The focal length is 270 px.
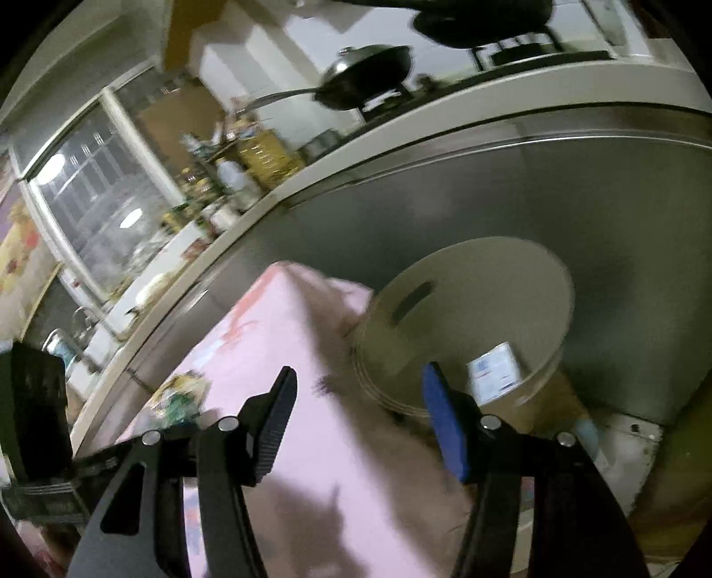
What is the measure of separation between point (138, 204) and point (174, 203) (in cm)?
26.2

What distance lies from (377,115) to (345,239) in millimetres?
359

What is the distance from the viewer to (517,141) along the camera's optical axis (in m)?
0.246

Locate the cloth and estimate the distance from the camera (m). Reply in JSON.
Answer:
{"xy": [276, 338], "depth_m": 0.318}

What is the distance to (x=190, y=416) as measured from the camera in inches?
9.74

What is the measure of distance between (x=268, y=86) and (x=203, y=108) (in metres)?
0.471

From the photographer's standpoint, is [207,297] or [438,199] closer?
[438,199]

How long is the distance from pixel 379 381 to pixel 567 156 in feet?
1.063

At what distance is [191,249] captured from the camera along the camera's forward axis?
1.016 meters

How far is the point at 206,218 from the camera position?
1093mm

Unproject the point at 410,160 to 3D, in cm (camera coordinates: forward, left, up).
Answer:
(39.1, -8.5, 23.1)

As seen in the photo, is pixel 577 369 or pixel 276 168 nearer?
pixel 577 369

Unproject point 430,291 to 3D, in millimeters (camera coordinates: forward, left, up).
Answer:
(334, -90, 16)

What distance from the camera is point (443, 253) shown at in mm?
315

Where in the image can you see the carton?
[494, 371]

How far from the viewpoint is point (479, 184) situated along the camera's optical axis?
337 millimetres

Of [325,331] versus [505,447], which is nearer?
[505,447]

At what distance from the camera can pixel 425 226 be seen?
1.614ft

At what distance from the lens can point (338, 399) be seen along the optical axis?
0.641ft

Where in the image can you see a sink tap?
[82, 318]

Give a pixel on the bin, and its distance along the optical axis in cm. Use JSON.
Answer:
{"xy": [467, 289], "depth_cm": 31.3}
